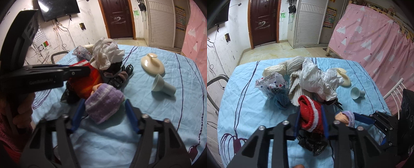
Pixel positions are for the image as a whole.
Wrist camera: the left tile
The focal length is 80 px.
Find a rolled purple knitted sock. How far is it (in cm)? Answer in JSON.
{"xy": [103, 102], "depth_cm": 10.1}
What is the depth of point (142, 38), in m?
2.024
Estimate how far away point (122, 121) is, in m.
0.109
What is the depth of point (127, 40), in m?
2.175
